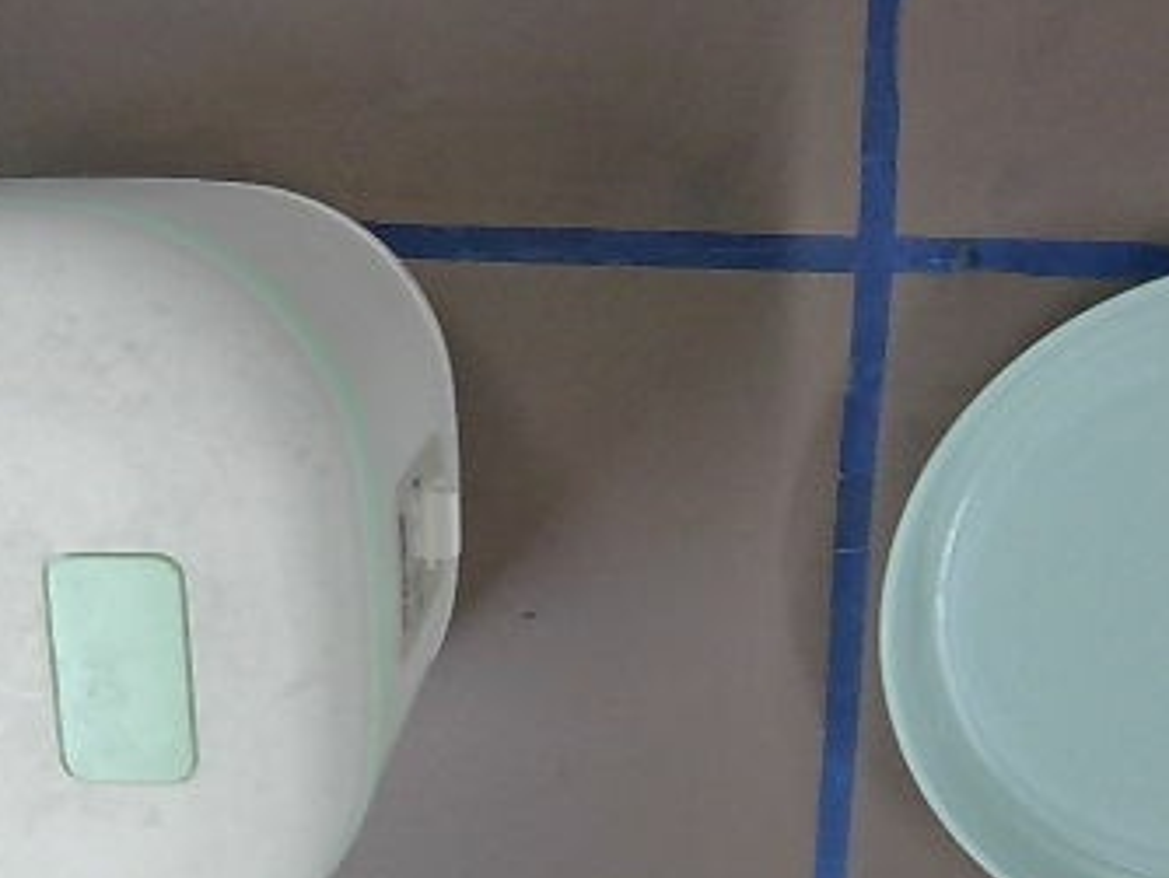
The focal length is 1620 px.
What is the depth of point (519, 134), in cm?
44.5
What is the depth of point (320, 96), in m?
0.449
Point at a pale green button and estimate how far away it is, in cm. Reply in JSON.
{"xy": [110, 603], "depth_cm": 29.8}
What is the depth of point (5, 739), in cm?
30.6
